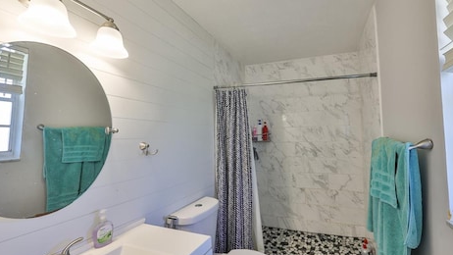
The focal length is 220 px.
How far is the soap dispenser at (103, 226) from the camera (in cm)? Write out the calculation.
Edges: (102, 209), (102, 247)
Real size ≈ 18.0 cm
Size in pixels = 247 - 209 = 38 px
Depth = focal length · real size / size in pixels = 220 · 18.0 / 38 = 104.2 cm
